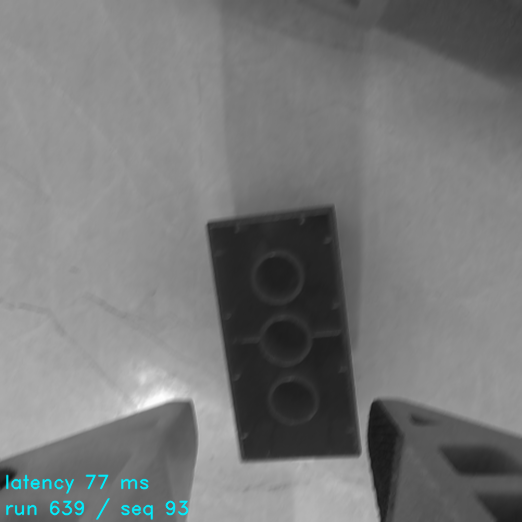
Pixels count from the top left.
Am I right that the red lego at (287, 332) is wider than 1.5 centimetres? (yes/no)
Yes.
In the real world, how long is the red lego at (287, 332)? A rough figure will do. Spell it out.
Six centimetres.
